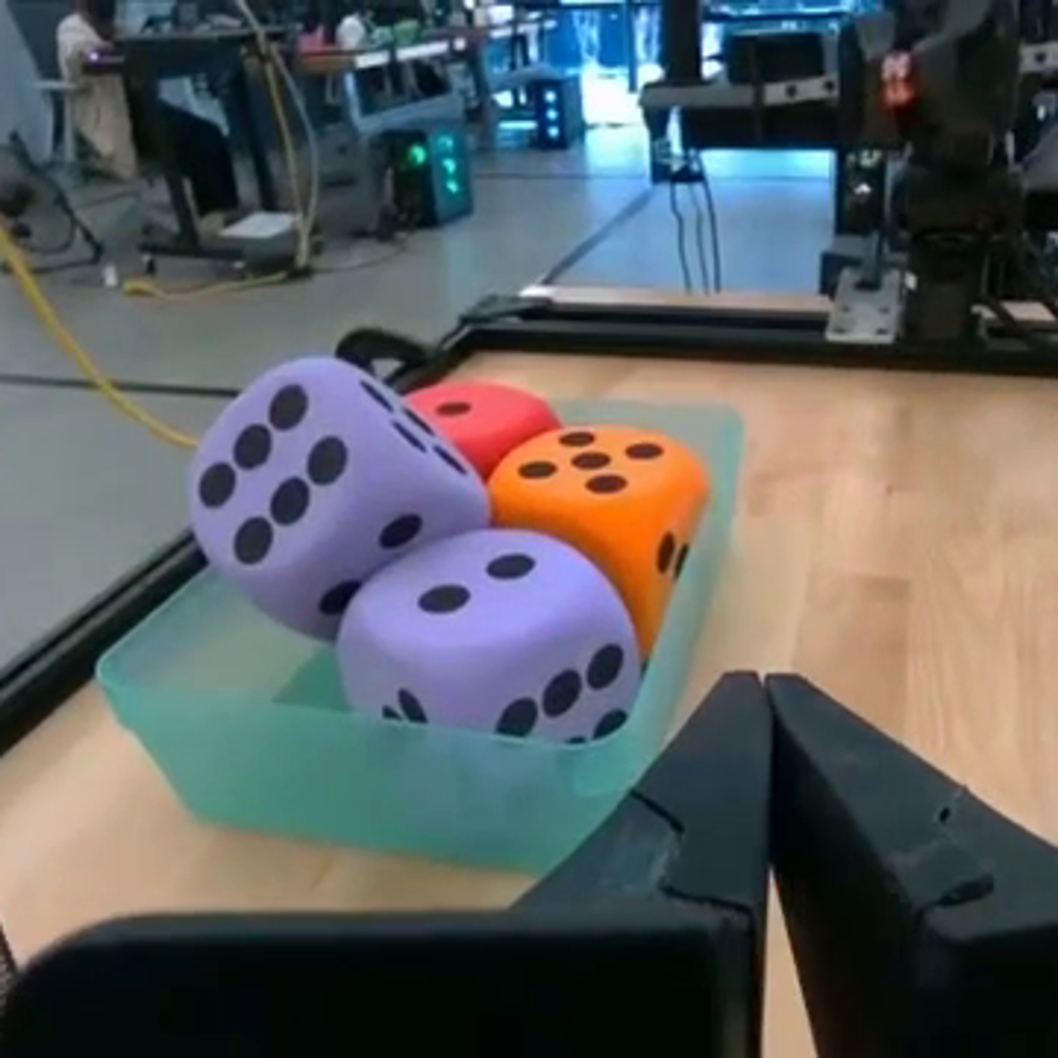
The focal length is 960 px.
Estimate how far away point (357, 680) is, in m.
0.317
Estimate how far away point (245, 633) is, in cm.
37.8
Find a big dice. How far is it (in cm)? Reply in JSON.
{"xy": [601, 486], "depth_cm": 38.7}
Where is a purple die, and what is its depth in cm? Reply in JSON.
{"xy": [333, 483], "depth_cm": 32.5}
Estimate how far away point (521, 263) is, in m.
3.930
